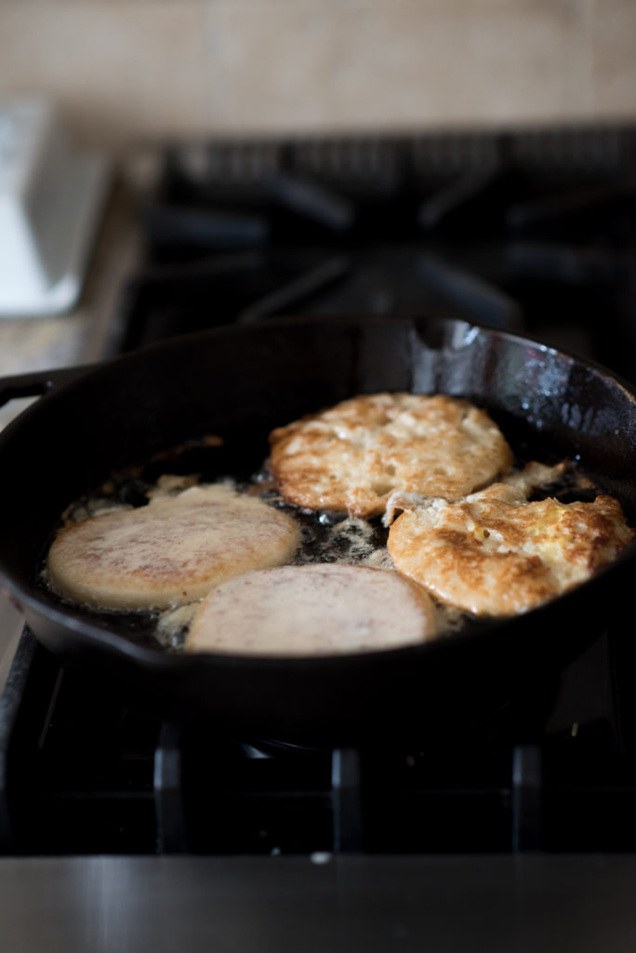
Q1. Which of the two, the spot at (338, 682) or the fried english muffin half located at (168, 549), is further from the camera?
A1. The fried english muffin half located at (168, 549) is farther.

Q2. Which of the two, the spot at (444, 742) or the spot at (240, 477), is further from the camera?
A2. The spot at (240, 477) is farther.

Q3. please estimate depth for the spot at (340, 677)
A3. Its depth is about 413 mm.

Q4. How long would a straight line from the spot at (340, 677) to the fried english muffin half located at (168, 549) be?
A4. approx 123 mm

